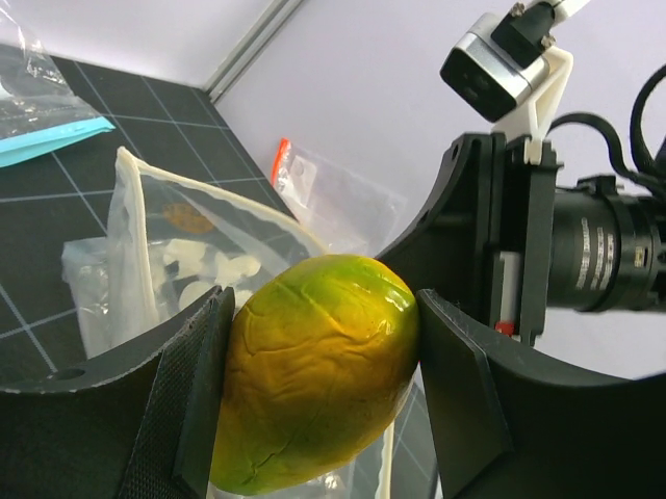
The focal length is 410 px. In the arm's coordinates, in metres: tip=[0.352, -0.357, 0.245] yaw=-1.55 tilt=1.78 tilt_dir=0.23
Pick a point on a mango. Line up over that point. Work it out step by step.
Mango: at (323, 359)
Spot straight below the gripper: below the image
Error right in the image ≈ -0.009 m
Error up in the image ≈ -0.038 m, after correcting for the viewing angle (in raw pixels, the point is above the landing spot)
Image right, in the arm's axes = (cos(yaw), sin(yaw)) = (cos(-1.55), sin(-1.55)) = (0.021, -1.000)
Image up, in the arm's axes = (-sin(yaw), cos(yaw)) = (1.000, 0.021)
Move = error right × image right + error up × image up = -0.009 × (0.021, -1.000) + (-0.038) × (1.000, 0.021) = (-0.038, 0.008) m
New position = tip + move = (0.352, -0.357) + (-0.038, 0.008) = (0.314, -0.349) m
Distance to move = √((-0.038)² + 0.008²) = 0.039 m
Lined up before the move (within 0.02 m)? 0.039 ≥ 0.02, so no
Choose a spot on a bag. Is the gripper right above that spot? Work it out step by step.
Bag: at (45, 119)
Spot straight below the gripper: below the image
Error right in the image ≈ -0.183 m
Error up in the image ≈ 0.271 m
Image right, in the arm's axes = (cos(yaw), sin(yaw)) = (cos(-1.55), sin(-1.55)) = (0.021, -1.000)
Image up, in the arm's axes = (-sin(yaw), cos(yaw)) = (1.000, 0.021)
Move = error right × image right + error up × image up = -0.183 × (0.021, -1.000) + 0.271 × (1.000, 0.021) = (0.267, 0.189) m
New position = tip + move = (0.352, -0.357) + (0.267, 0.189) = (0.619, -0.168) m
Distance to move = √(0.267² + 0.189²) = 0.327 m
Lined up (within 0.02 m)? 0.327 ≥ 0.02, so no
